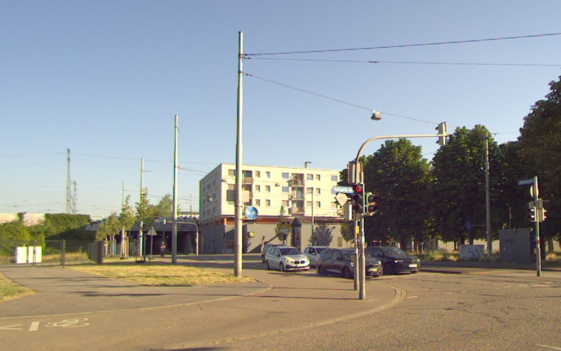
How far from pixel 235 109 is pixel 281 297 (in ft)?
36.2

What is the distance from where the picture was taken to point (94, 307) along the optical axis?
11.7m

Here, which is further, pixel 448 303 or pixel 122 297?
pixel 122 297

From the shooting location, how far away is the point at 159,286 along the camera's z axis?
627 inches

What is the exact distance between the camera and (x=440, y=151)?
4913 centimetres

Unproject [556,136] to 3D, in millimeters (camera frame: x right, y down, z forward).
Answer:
(17812, -2492, 29199)

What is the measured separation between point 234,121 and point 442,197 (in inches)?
1444

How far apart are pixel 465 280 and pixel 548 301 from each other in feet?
21.0

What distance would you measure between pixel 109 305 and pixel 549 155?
33247 mm

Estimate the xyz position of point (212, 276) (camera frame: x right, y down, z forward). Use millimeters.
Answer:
(-2616, 3835, 19004)

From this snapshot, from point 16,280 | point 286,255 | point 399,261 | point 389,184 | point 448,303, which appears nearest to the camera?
point 448,303

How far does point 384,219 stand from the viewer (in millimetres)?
57190

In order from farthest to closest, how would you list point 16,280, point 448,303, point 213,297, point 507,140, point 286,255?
point 507,140, point 286,255, point 16,280, point 213,297, point 448,303

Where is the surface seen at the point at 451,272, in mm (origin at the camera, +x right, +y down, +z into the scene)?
(7688, 4176, 20534)

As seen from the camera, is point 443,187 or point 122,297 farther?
point 443,187

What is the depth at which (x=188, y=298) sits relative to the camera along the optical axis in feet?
42.3

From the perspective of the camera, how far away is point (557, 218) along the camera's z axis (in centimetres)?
3478

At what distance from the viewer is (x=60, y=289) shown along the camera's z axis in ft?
50.7

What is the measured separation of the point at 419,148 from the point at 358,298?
4547cm

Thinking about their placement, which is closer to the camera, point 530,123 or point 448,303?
point 448,303

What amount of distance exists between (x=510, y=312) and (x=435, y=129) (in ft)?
34.0

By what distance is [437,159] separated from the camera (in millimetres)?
48222

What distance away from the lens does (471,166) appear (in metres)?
47.4
